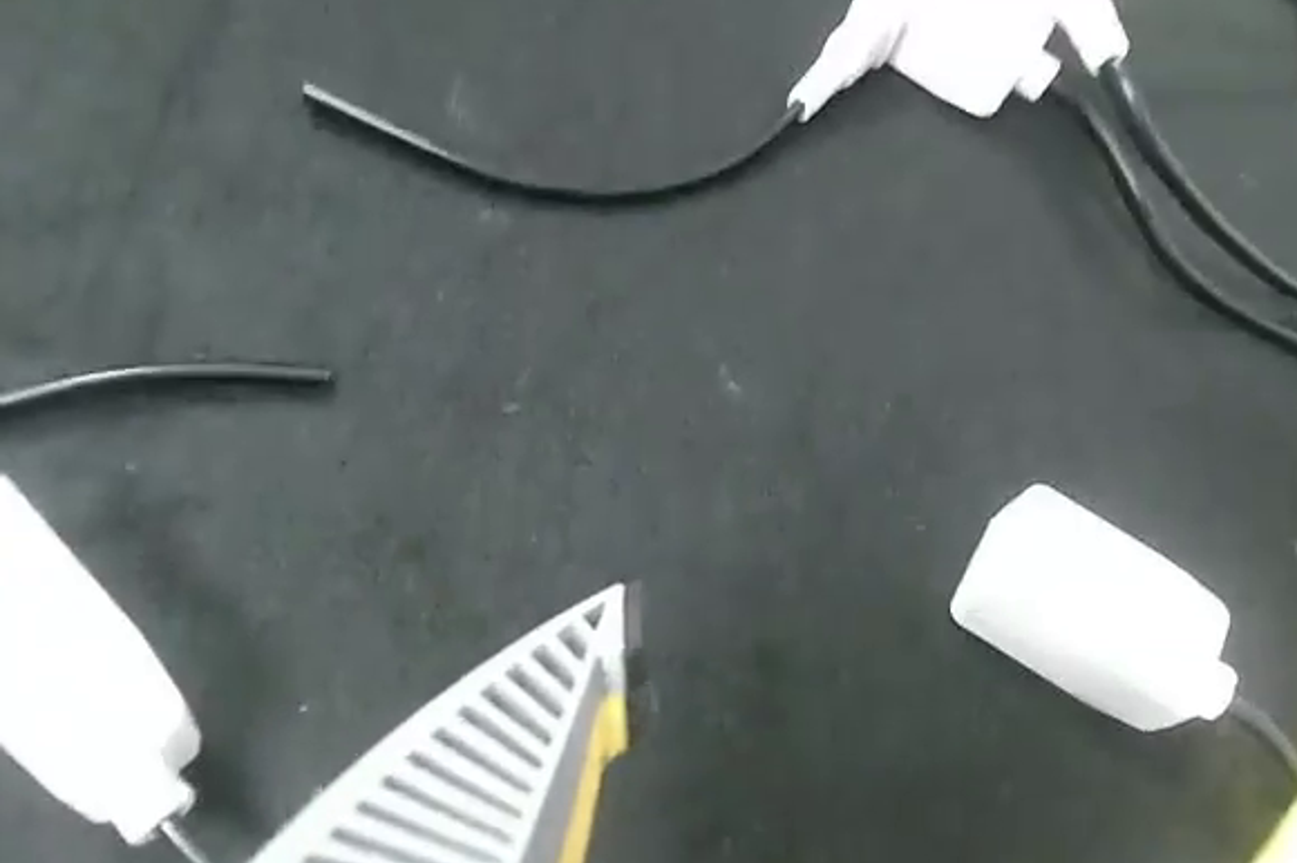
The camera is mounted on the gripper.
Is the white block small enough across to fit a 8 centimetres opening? Yes.
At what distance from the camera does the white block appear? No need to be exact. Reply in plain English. About 20 centimetres.
